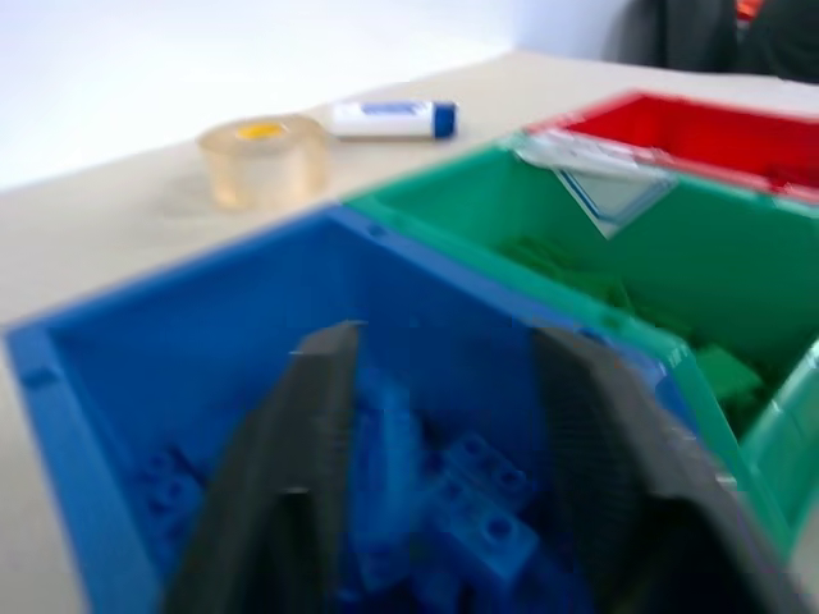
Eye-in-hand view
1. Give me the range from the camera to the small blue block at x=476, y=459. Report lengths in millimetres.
168 millimetres
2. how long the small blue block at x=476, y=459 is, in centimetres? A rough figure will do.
3 centimetres
